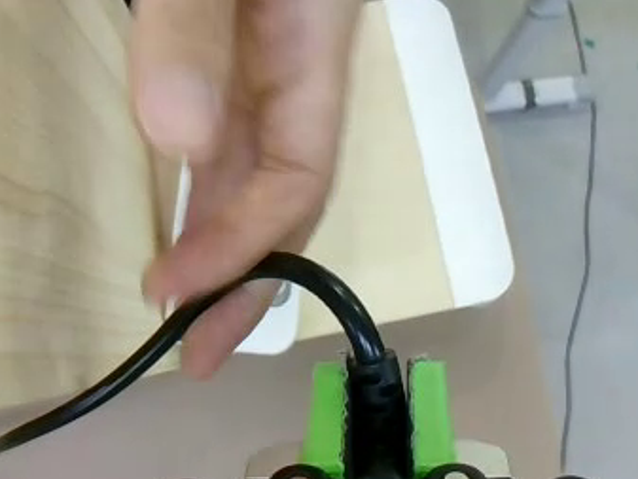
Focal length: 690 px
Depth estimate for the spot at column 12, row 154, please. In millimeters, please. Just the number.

182

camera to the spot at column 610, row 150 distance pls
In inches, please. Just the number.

55.3

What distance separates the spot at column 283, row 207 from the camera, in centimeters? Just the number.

18.8

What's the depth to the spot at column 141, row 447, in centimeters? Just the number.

42.7

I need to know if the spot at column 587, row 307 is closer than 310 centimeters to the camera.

Yes.

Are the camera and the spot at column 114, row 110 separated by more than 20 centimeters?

Yes.

